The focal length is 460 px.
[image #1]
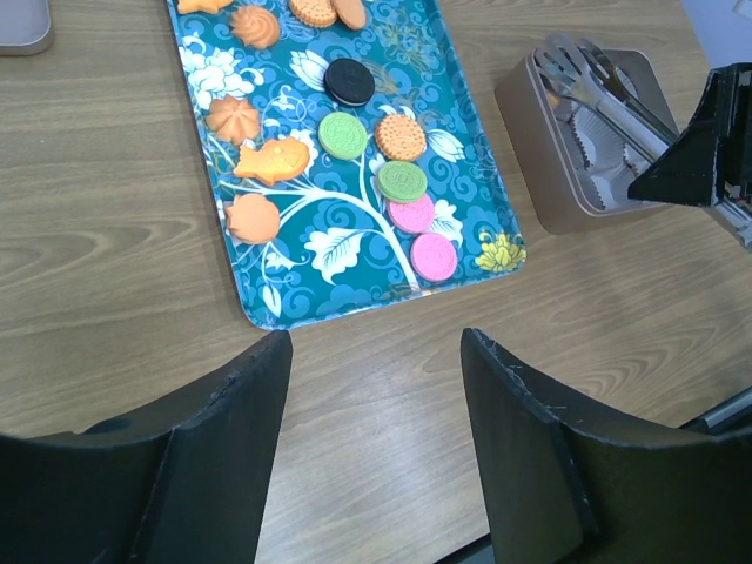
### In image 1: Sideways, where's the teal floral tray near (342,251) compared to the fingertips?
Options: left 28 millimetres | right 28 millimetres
left 28 millimetres

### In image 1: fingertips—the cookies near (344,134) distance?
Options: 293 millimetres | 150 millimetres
293 millimetres

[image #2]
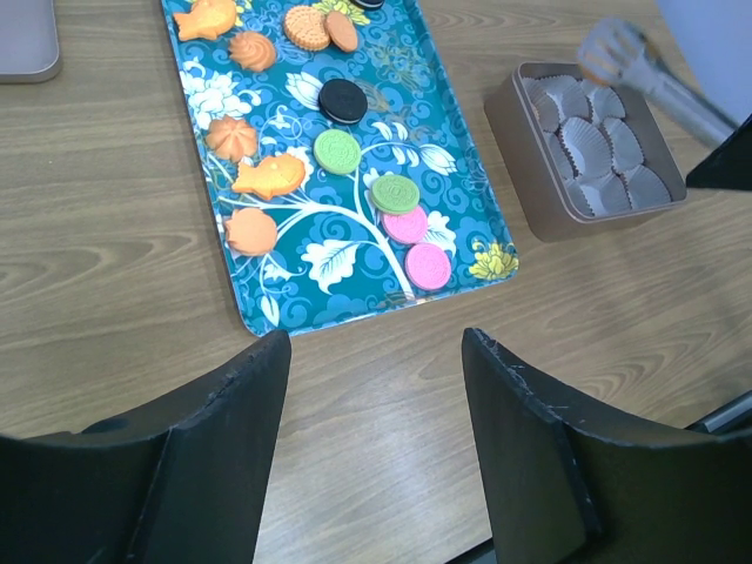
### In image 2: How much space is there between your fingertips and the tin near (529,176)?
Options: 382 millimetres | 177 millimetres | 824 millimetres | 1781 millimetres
382 millimetres

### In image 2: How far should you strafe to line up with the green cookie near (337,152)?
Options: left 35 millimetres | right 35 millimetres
left 35 millimetres

